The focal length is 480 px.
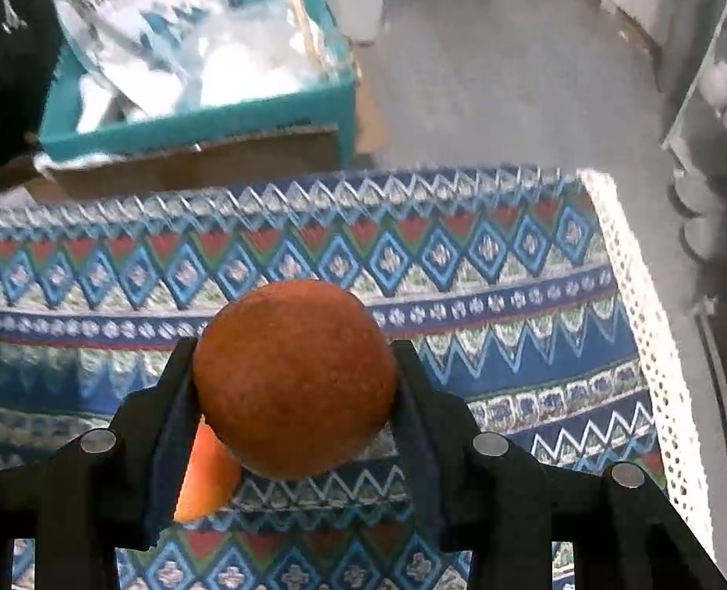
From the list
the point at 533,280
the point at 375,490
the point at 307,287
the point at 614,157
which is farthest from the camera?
the point at 614,157

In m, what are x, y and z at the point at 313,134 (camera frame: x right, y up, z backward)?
(-0.052, 0.173, -0.497)

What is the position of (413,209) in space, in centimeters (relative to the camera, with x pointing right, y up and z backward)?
(3.7, 6.2, -34.9)

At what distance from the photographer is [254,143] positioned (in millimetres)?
484

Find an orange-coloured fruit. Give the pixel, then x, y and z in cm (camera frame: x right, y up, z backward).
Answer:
(206, 477), at (-7.7, -9.6, -22.5)

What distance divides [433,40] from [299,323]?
1.24 meters

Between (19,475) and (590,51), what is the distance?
1503mm

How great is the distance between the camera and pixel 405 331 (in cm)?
32.3

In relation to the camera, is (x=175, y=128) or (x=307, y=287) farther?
(x=175, y=128)

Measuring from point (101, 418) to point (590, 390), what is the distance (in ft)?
1.05

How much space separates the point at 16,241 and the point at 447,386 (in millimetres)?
345

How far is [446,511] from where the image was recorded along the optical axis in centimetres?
7.0

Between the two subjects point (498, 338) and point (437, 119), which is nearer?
point (498, 338)

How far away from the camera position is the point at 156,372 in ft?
0.98

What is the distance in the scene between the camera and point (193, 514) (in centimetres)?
22.5

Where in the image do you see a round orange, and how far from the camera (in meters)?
[295,376], 0.093 meters

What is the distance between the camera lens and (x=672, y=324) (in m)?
0.75

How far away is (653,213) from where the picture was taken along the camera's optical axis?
2.861ft

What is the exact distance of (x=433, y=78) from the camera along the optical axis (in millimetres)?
1034
